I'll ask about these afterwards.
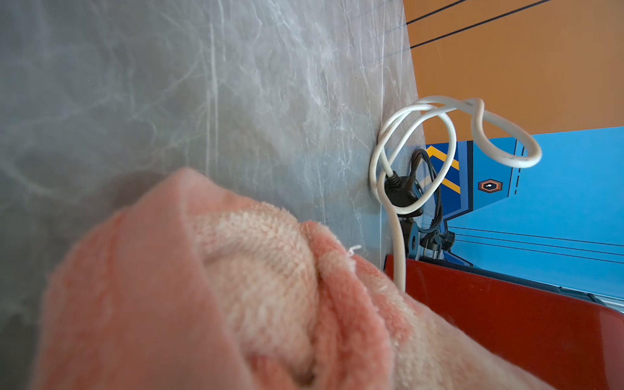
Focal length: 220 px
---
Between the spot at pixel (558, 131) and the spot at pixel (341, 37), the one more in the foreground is the spot at pixel (341, 37).
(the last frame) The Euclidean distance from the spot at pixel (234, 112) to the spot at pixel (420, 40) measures 38.8 cm.
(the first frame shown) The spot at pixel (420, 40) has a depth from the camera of 35.6 cm.
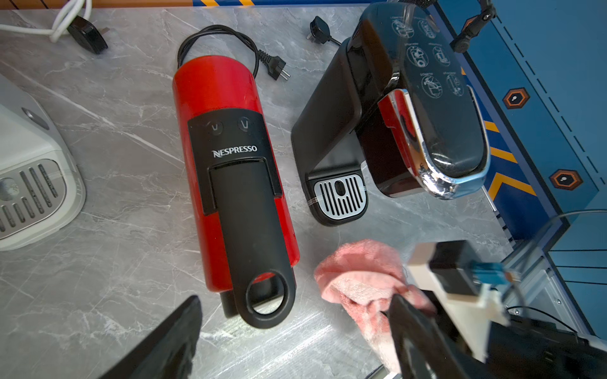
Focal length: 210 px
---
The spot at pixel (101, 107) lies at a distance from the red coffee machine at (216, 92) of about 28.5 cm.
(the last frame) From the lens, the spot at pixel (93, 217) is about 28.8 cm away.
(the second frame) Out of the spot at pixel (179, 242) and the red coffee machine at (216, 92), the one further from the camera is the spot at pixel (179, 242).
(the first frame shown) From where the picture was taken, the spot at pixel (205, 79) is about 9.4 cm away.
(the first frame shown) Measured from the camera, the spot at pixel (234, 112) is 10.5 cm away.
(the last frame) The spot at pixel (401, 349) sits 8.7 cm from the camera.
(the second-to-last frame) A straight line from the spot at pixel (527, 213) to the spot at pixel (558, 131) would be 23.0 cm long.
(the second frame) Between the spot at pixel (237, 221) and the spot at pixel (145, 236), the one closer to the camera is the spot at pixel (237, 221).
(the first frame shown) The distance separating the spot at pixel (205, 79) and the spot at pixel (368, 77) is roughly 18.1 cm.
